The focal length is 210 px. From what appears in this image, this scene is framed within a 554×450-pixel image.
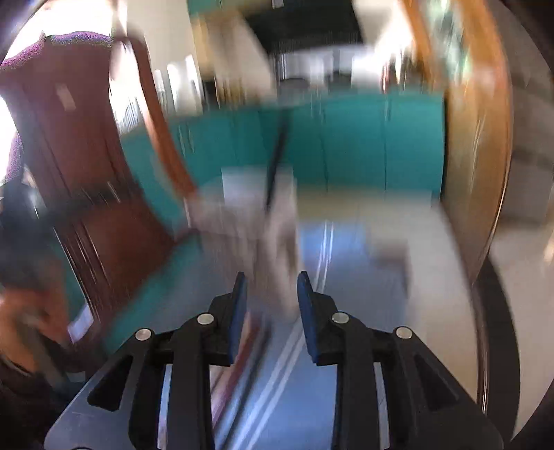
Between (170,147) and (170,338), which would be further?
(170,147)

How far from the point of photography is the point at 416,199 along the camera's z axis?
124.7 centimetres

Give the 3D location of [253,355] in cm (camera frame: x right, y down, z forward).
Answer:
(-2.6, 16.4, 23.3)

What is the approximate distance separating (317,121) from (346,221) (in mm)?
678

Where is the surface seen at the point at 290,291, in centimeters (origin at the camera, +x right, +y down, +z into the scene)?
(2.1, 8.6, 26.4)

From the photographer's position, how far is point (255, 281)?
0.874ft

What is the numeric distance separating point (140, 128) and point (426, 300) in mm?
1312

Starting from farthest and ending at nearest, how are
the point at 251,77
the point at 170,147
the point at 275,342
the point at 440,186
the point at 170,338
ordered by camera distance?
1. the point at 251,77
2. the point at 440,186
3. the point at 170,147
4. the point at 275,342
5. the point at 170,338

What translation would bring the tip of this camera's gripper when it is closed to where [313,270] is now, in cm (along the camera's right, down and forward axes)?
(6.4, 3.8, 21.0)

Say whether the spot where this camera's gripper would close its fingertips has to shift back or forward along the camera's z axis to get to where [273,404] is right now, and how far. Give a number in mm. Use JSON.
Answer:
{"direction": "forward", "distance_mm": 41}

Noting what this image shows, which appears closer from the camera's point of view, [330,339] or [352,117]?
[330,339]

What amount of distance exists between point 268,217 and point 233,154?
3.599ft

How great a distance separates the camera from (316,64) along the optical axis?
4.580 ft

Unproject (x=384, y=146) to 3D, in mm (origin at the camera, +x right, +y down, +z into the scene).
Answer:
(706, -499, 1174)

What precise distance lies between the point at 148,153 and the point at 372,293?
0.867m

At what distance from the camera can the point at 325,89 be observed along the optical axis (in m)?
1.132

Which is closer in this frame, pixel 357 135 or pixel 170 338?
pixel 170 338

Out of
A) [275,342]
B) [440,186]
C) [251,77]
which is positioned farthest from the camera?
[251,77]

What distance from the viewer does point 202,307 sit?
317 millimetres

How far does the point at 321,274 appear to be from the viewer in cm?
32.5

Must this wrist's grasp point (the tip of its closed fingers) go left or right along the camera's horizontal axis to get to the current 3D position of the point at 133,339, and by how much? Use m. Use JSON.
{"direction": "left", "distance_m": 0.056}

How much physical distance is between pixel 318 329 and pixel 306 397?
17.3 centimetres

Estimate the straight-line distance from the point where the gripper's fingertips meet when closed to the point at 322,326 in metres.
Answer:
0.055

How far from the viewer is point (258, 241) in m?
0.219

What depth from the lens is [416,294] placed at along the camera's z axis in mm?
694

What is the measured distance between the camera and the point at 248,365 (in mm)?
221

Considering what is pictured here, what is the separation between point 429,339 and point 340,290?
0.583 m
